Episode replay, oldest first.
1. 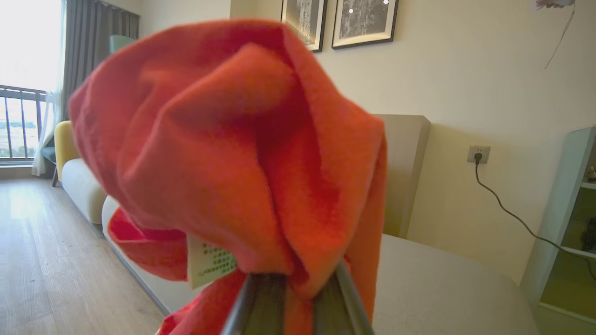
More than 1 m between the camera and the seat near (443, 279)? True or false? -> false
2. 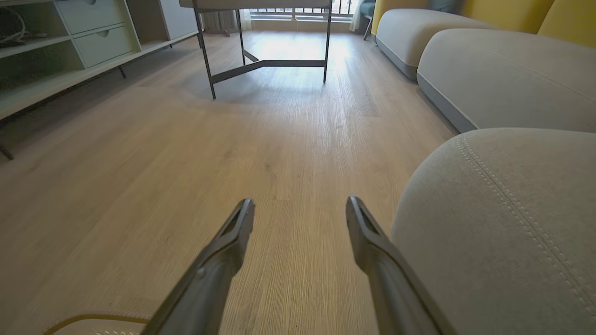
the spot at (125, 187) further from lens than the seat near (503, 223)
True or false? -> true
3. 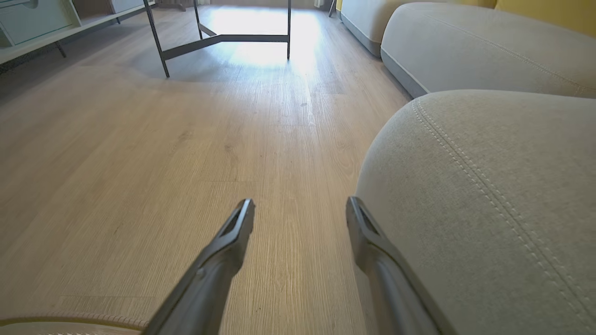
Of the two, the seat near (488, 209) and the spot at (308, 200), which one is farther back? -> the spot at (308, 200)
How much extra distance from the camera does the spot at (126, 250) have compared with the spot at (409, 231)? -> about 0.24 m
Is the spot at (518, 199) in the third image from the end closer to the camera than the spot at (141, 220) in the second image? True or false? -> false
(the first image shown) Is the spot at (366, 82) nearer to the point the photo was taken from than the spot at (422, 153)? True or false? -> false
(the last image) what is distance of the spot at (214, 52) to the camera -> about 1.46 m
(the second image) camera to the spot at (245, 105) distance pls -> about 1.21 m
